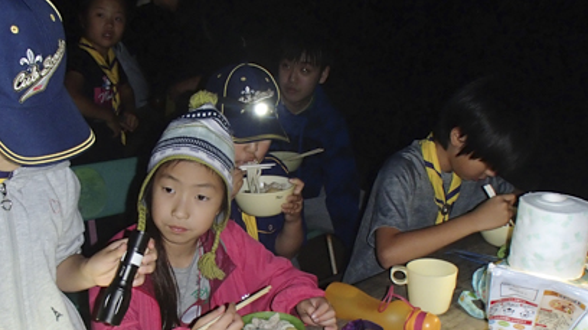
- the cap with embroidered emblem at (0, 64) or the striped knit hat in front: The cap with embroidered emblem
